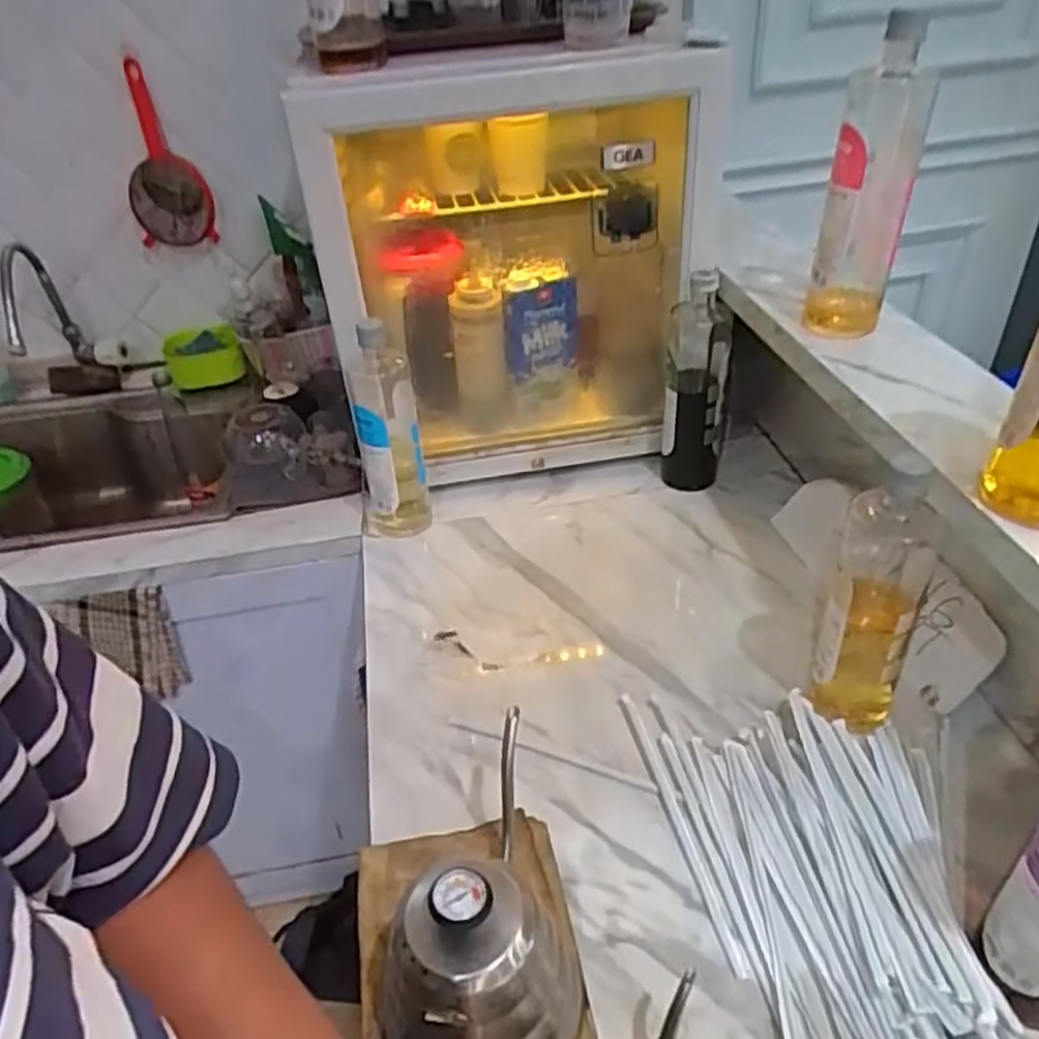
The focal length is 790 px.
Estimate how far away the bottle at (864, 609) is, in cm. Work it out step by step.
Edge pixels: (915, 454), (832, 720)
Actual size ≈ 23.1 cm
Size in the image = sqrt((915 - 832)^2 + (720 - 454)^2) = 279 px
Depth = focal length * actual size / size in the image = 790 * 23.1 / 279 = 65.4 cm
